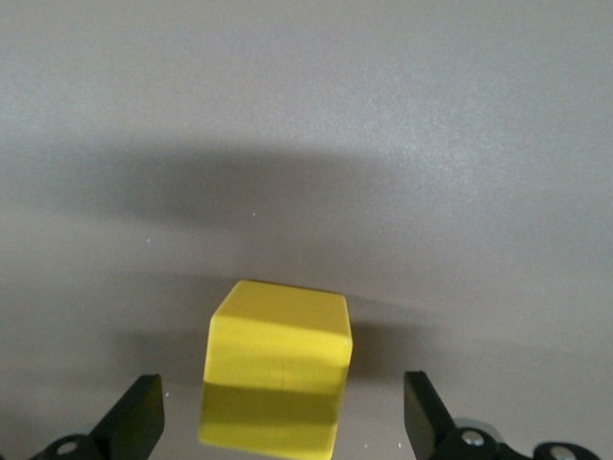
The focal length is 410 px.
Camera-to-spot at pixel [426, 404] range in inches? Return JSON.
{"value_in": 5.0}
What's the z-distance of the spot at pixel [584, 170] from the camera in inches? Return JSON.
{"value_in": 6.8}
In this photo, does the spot at pixel [444, 207] lie less than 10 in from the point the shot was taken from? Return JSON.
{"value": true}
Identify the one closer to the camera: the spot at pixel [139, 456] or the spot at pixel [142, 274]. Return JSON.
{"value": "spot at pixel [139, 456]"}
